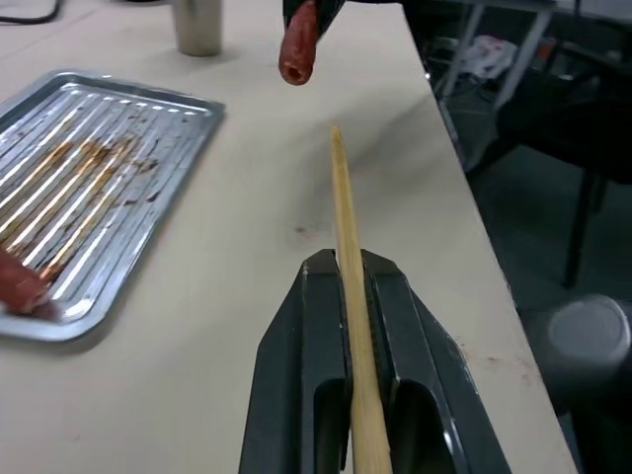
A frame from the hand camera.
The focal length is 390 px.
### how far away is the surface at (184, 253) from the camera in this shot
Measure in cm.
20.0cm

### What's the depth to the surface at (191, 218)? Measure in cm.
22.0cm

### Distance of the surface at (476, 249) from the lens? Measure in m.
0.231m

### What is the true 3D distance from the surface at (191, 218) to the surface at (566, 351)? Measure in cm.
32.2cm

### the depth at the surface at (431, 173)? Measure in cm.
28.8cm

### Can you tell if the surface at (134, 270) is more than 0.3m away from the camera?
no

